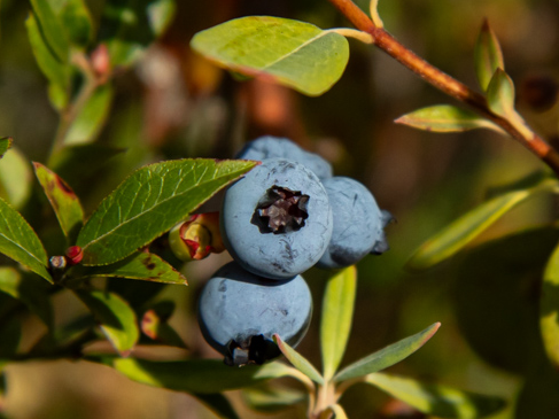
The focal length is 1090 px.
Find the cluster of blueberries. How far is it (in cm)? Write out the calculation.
Location: (282, 248)
Edge pixels: (225, 361), (326, 161)
Apparent size = √((326 - 225)² + (361 - 161)²) = 224 px
Actual size ≈ 1.6 cm
Depth = focal length · actual size / apparent size = 1090 · 1.6 / 224 = 7.8 cm
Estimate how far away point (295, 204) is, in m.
0.075
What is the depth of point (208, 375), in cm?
8.5
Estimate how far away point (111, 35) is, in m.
0.104
